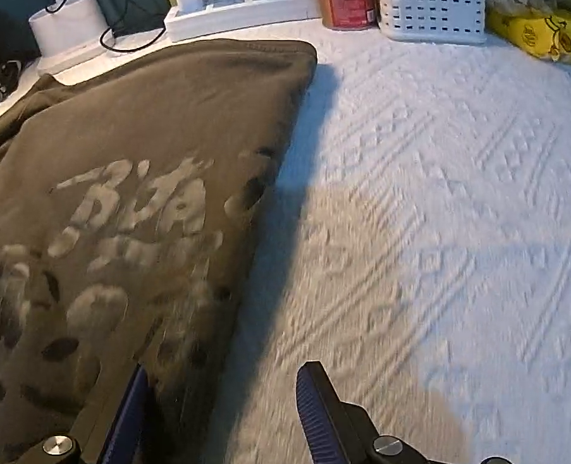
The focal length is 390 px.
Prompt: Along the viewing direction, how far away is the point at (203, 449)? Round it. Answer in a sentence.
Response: The point at (203, 449) has a depth from the camera of 4 inches.

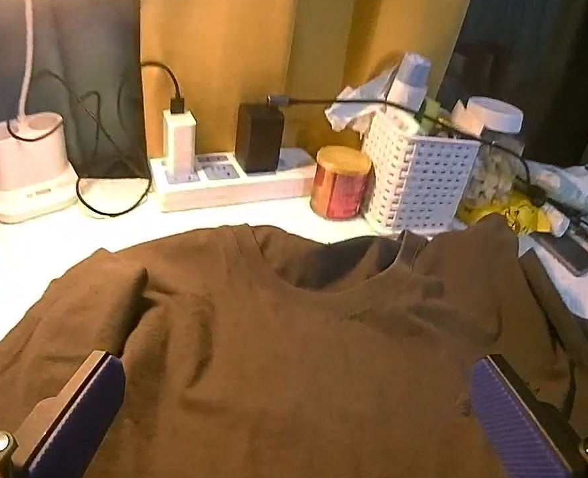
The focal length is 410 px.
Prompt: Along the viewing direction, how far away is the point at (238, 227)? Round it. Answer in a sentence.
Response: The point at (238, 227) has a depth from the camera of 14 inches.

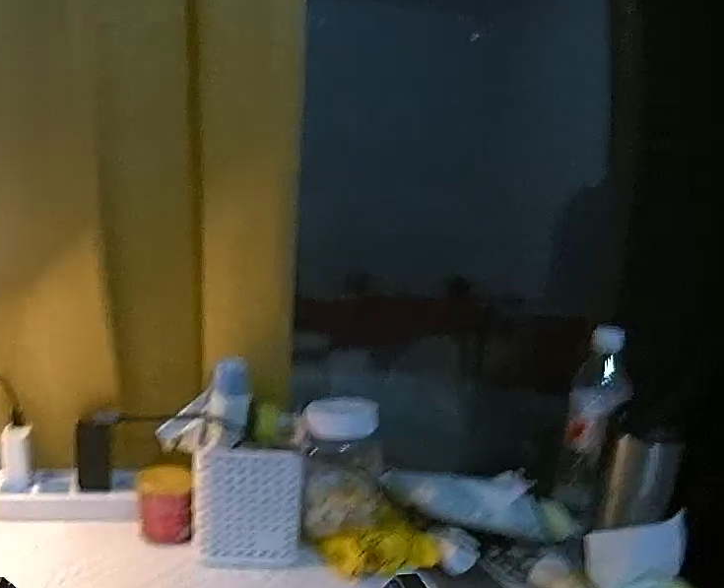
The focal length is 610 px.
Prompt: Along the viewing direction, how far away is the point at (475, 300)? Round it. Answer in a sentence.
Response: The point at (475, 300) has a depth from the camera of 34 inches.

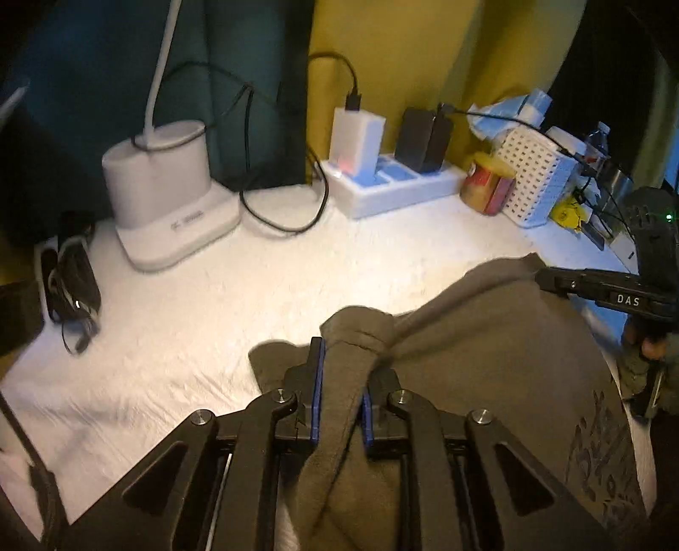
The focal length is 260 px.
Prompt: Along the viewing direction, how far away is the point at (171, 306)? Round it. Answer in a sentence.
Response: The point at (171, 306) has a depth from the camera of 5 inches.

